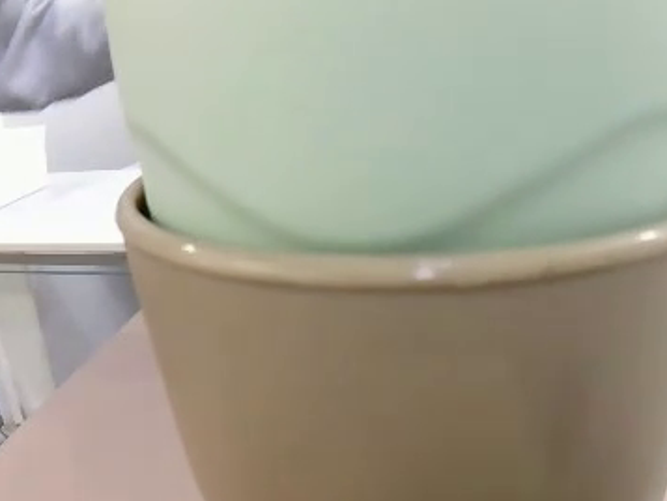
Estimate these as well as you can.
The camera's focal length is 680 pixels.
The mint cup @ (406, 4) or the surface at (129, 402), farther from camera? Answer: the surface at (129, 402)
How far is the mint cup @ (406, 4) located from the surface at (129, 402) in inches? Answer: 22.1 inches
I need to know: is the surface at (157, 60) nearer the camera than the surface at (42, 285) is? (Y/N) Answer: Y
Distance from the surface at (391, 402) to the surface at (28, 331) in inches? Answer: 85.1 inches
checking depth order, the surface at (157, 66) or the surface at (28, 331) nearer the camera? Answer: the surface at (157, 66)
